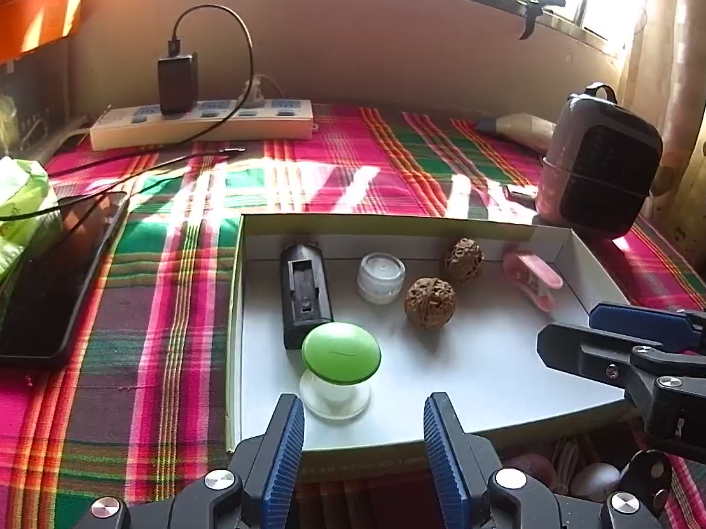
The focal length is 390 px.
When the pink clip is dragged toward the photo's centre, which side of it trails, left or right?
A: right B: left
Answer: A
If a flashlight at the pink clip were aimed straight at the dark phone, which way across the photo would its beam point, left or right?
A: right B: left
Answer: B
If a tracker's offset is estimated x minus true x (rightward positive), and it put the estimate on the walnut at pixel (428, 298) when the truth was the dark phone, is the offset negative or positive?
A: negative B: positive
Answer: B
